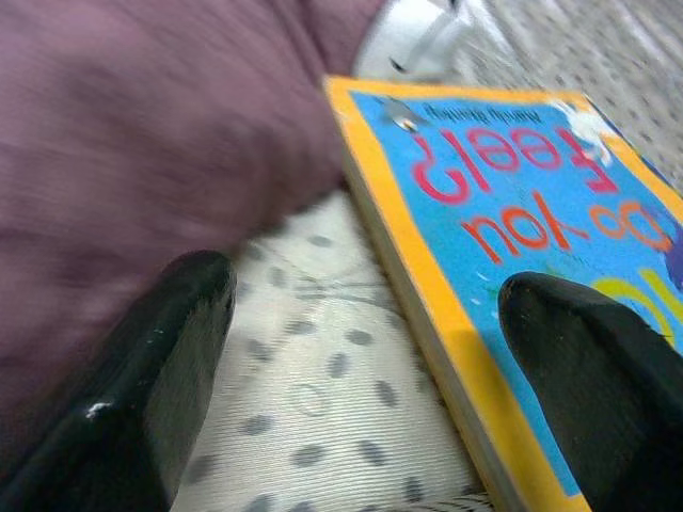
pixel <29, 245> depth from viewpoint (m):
0.067
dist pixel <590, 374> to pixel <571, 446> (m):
0.017
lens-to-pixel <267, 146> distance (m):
0.115
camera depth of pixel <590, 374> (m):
0.070
